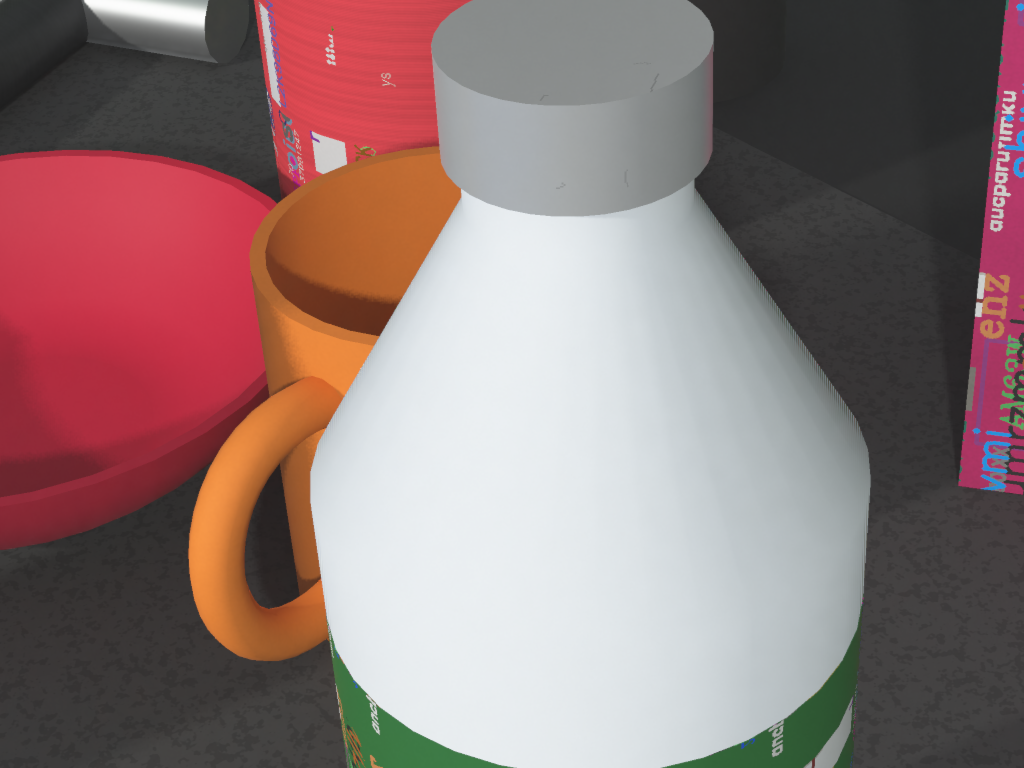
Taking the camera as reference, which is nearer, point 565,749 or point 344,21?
point 565,749

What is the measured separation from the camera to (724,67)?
58.9 centimetres

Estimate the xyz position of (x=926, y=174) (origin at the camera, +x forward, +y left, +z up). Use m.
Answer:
(0.557, -0.113, 0.057)

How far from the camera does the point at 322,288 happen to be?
1.371 feet

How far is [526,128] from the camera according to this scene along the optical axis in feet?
0.677

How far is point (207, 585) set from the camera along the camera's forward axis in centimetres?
36.1

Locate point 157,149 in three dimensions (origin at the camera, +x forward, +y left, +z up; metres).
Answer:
(0.589, 0.103, 0.068)

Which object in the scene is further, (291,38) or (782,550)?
(291,38)

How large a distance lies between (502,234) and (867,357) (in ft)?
0.928

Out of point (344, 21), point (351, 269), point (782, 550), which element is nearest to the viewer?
point (782, 550)

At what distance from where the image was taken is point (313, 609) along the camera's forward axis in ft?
1.278

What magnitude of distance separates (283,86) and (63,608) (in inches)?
5.49

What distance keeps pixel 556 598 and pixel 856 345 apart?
28.4 centimetres

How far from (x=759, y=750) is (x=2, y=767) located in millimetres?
203

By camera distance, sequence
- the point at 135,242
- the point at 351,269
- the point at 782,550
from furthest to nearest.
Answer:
the point at 135,242 > the point at 351,269 > the point at 782,550

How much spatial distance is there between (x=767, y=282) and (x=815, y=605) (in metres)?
0.290

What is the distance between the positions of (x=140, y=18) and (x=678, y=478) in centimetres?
44.0

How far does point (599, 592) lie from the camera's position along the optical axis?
0.221 m

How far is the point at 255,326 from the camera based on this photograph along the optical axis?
0.480 metres

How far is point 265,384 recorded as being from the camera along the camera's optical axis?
42.7 centimetres

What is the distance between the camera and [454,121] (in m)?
0.213

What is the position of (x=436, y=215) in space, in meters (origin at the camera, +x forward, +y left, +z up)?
(0.423, 0.016, 0.035)

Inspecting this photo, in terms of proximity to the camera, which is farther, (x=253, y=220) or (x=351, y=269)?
(x=253, y=220)
